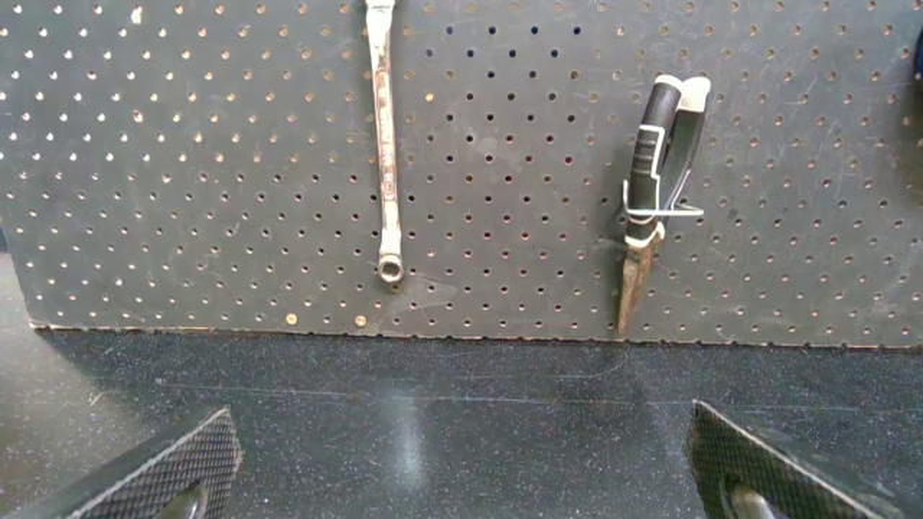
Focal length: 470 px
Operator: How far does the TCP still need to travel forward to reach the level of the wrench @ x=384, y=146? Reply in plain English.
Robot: To be level with the wrench @ x=384, y=146, the gripper must still advance 23 centimeters.
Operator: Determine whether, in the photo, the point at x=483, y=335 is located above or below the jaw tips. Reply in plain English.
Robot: The point at x=483, y=335 appears above the jaw tips in the photo.
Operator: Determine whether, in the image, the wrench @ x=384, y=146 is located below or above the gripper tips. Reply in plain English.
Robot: The wrench @ x=384, y=146 appears above the gripper tips in the image.
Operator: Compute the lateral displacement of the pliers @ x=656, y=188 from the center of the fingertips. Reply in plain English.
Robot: The arm's lateral step to align the jaws with the pliers @ x=656, y=188 is 11 centimeters right.
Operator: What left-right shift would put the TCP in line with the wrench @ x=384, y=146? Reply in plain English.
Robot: The side-to-side move that centers the gripper on the wrench @ x=384, y=146 is 6 centimeters left.
